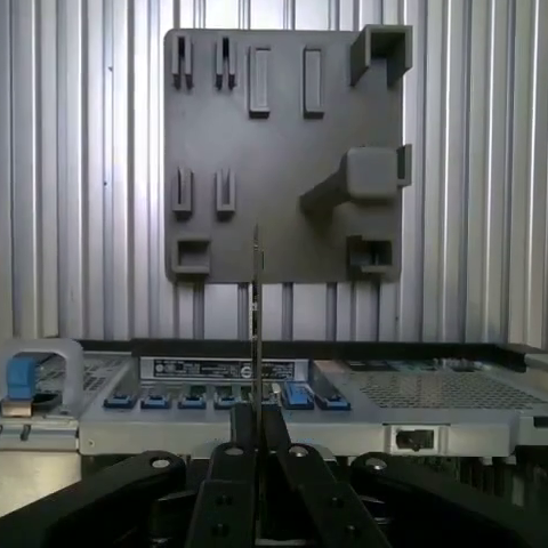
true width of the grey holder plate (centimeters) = 19.8
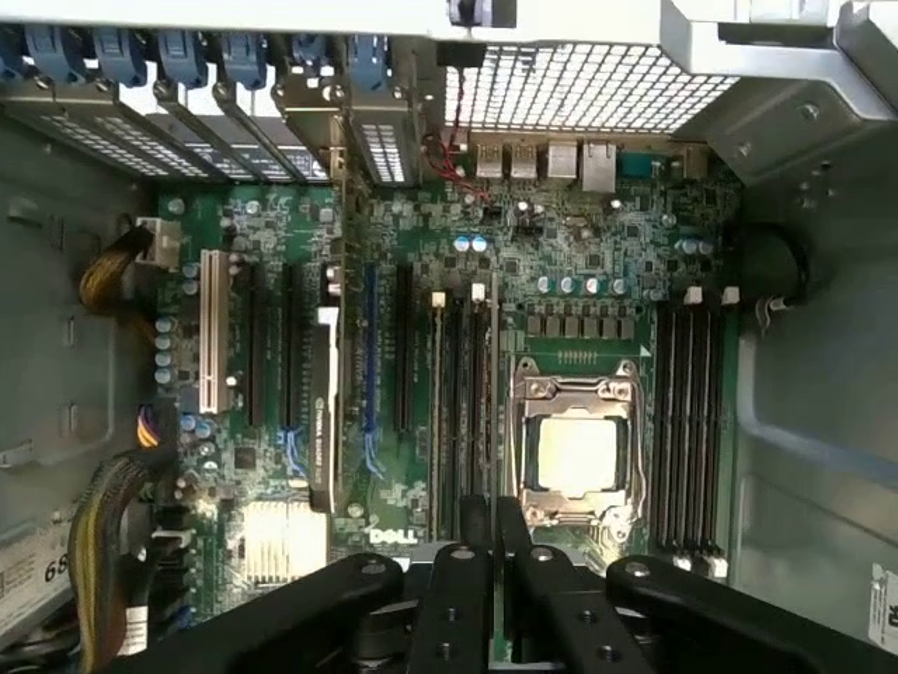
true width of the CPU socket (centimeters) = 7.0
